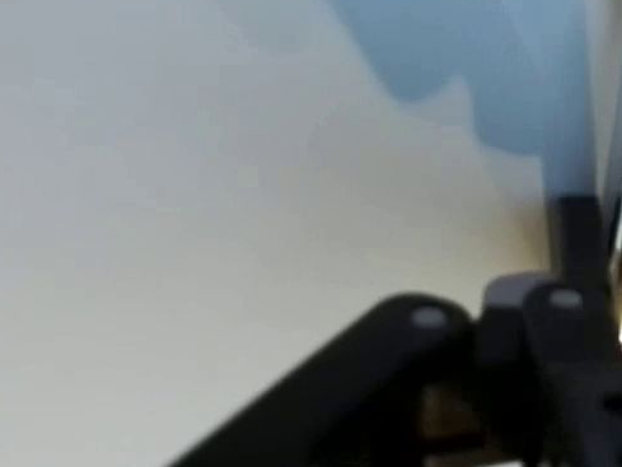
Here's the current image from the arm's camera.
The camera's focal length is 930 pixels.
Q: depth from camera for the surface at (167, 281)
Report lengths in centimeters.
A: Roughly 17 centimeters.
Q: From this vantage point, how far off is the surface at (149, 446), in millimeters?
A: Approximately 187 millimeters.
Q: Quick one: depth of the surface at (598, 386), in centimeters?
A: Close to 10 centimeters.
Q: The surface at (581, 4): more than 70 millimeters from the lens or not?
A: Yes
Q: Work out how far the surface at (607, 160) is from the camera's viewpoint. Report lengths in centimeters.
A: 16 centimeters, roughly.
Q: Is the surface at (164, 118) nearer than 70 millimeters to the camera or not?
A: No
